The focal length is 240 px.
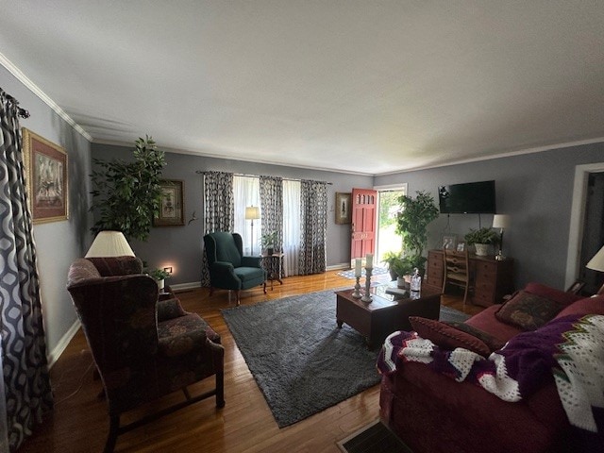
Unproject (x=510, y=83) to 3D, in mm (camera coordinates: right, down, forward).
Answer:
(1491, -1024, 1721)

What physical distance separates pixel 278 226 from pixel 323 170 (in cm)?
166

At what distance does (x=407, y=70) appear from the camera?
5.25ft

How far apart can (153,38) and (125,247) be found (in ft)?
5.84

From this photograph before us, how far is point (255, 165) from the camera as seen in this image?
468 centimetres

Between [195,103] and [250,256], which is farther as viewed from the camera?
[250,256]

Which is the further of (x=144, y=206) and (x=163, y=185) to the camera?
(x=163, y=185)

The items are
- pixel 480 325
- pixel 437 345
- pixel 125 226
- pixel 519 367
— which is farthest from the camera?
pixel 125 226

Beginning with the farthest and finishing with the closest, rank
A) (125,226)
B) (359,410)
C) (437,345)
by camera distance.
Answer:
(125,226) → (359,410) → (437,345)

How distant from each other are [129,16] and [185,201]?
3231 mm

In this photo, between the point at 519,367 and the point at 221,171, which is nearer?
the point at 519,367

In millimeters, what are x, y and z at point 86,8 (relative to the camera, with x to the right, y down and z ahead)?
(-1035, -1044, 1152)

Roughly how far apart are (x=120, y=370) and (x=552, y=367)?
6.86 feet

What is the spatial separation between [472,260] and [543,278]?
0.85 metres

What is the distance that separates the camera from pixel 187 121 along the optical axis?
269cm

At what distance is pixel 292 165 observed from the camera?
16.4ft

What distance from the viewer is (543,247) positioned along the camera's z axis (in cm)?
338

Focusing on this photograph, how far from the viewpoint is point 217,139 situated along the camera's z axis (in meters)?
3.35

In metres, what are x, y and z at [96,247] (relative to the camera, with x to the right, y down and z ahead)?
(-1.84, 0.19, 2.15)

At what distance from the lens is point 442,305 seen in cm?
376

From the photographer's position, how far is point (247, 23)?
1230 mm

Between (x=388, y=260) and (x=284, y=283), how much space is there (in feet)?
7.25

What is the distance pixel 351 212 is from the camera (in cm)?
582
